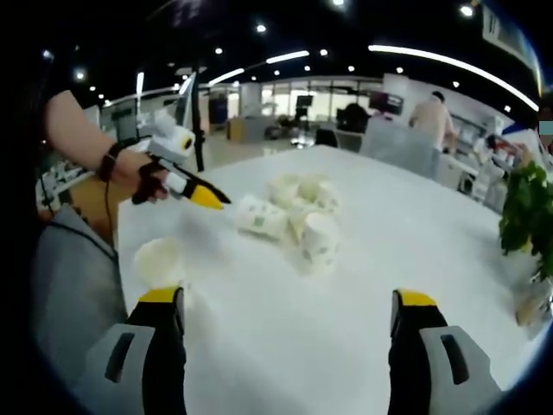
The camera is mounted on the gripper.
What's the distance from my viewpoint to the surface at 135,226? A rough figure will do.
About 343 millimetres.
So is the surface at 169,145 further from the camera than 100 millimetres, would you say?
Yes.
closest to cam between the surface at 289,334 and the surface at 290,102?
The surface at 289,334.
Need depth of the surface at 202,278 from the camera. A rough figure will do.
About 249 millimetres.
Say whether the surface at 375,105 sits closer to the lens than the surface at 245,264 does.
No.
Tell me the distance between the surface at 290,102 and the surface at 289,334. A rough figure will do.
About 6112 millimetres.
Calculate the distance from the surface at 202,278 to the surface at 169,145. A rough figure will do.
About 224 millimetres.
